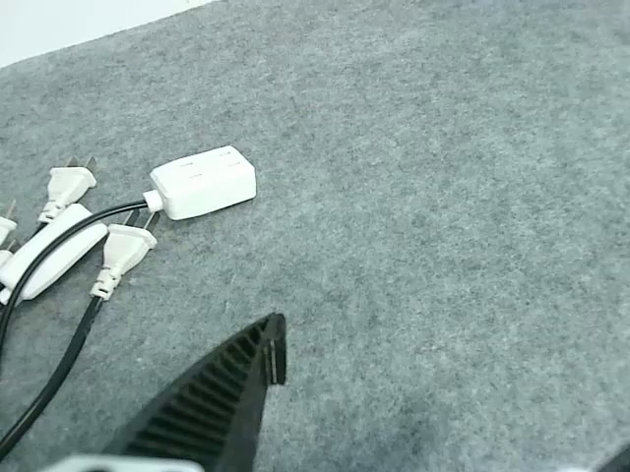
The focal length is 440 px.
The real width of the socket block is roughly 3.0 centimeters.
Taking its longest dimension, the socket block measures about 5.5 centimeters.
From the socket block at [204, 181] to the plug at [123, 251] it is 5.3 centimeters.
